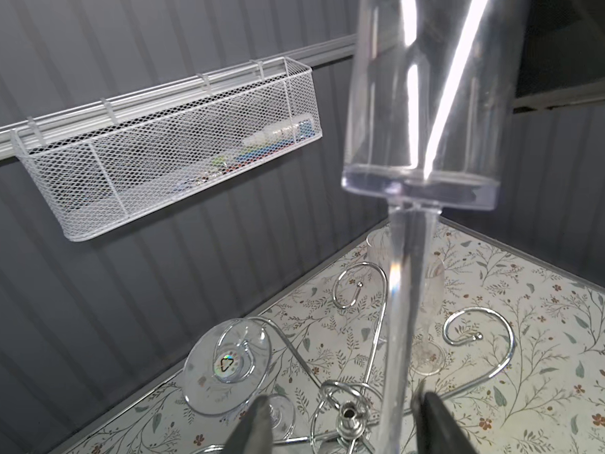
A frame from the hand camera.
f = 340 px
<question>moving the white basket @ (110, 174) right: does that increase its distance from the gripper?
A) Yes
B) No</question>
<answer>B)</answer>
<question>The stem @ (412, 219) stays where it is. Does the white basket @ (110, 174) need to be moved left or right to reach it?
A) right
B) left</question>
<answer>A)</answer>
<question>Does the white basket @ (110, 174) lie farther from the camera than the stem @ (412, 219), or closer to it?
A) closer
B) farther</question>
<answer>B)</answer>
